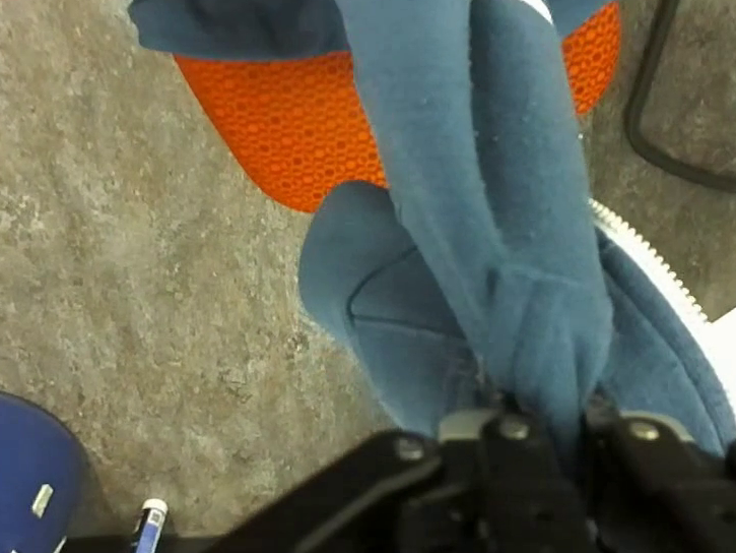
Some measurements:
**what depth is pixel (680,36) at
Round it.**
Roughly 4 feet.

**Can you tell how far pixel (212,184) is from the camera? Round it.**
Roughly 5 feet.

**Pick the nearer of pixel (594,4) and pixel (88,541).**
Pixel (594,4).

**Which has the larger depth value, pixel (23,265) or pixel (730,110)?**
Pixel (23,265).

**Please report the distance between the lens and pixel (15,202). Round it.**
Roughly 5 feet.

